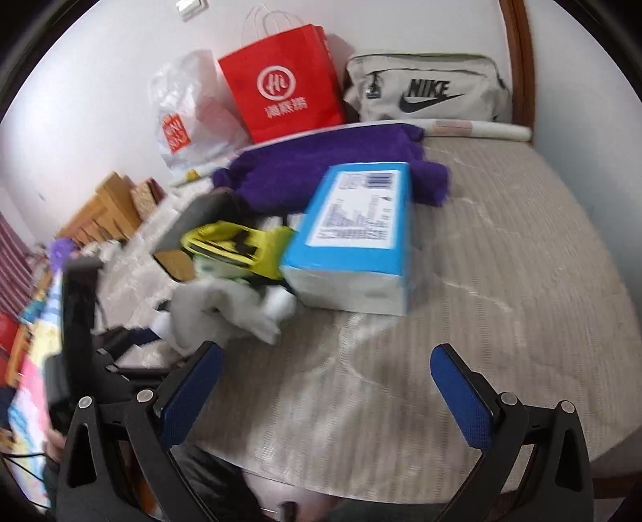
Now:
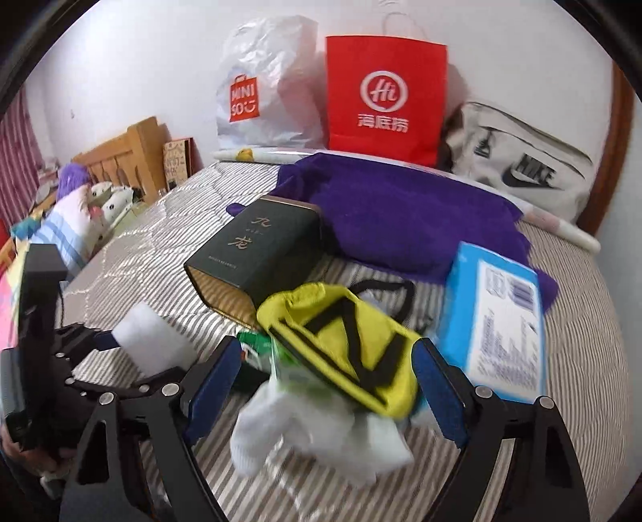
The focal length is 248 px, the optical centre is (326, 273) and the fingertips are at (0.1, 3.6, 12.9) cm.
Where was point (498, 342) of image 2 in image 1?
[342, 216]
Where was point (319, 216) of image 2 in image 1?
[228, 193]
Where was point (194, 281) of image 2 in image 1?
[163, 266]
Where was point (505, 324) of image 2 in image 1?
[353, 203]
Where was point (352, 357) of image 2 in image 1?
[237, 246]
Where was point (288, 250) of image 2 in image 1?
[212, 220]
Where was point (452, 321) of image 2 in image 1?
[306, 216]
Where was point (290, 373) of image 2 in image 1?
[205, 265]
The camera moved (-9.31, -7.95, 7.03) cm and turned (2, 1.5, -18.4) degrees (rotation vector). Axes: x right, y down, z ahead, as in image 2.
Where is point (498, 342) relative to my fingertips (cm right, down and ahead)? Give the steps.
Match in image 1: (342, 216)
Lens distortion: too large to triangulate
Estimated depth ≈ 13.0 cm
Right of the camera ≈ 11.4 cm
Down from the camera ≈ 4.5 cm
Offset = (right, down, depth) - fingertips = (11.4, 4.5, 13.0) - (0.1, 3.6, 12.9) = (11.3, 0.9, 0.1) cm
Between the fingers? no
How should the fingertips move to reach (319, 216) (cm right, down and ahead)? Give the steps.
Match in image 1: (228, 193)
Lens distortion: too large to triangulate
Estimated depth ≈ 23.6 cm
Right of the camera = (x - centre x) * depth / focal length = (319 - 326) * 23.6 / 248 = -0.7 cm
Down from the camera = (y - centre y) * depth / focal length = (216 - 273) * 23.6 / 248 = -5.4 cm
Offset = (right, down, depth) - fingertips = (-0.7, -5.4, 23.6) - (0.1, 3.6, 12.9) = (-0.8, -9.0, 10.7) cm
Between the fingers? no
